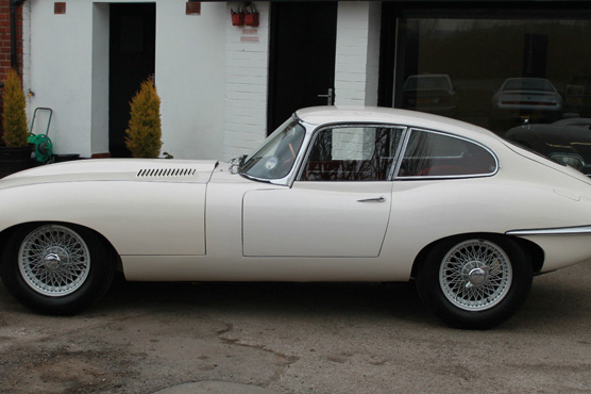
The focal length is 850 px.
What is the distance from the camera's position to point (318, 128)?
592cm

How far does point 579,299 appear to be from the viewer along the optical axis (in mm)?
6664

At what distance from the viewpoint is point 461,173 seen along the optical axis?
5.83m

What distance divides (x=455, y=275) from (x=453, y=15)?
14.4 feet

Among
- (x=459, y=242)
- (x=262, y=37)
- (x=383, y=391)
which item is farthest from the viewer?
(x=262, y=37)

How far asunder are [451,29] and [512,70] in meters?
0.85

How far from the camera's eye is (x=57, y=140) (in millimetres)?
12737

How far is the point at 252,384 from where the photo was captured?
185 inches

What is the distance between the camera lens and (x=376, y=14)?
9719 mm

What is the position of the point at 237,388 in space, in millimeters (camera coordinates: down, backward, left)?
(1036, -4627, 315)

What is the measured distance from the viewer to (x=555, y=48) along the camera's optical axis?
28.8 feet

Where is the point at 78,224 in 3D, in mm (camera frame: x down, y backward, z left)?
(179, -5628, 1438)

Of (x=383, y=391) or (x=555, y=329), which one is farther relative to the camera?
(x=555, y=329)

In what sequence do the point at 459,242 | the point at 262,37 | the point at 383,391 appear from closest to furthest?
the point at 383,391 → the point at 459,242 → the point at 262,37

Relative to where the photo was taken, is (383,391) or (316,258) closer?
(383,391)

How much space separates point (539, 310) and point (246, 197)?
7.82 feet

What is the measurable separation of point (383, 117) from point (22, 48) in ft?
27.9

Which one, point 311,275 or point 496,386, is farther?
point 311,275

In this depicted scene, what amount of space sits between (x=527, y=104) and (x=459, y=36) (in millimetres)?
1065

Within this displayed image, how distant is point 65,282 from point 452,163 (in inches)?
109

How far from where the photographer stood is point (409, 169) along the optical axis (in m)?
5.84

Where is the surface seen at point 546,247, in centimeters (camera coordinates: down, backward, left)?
(34, -568, -167)

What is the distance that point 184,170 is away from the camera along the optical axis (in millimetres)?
6265
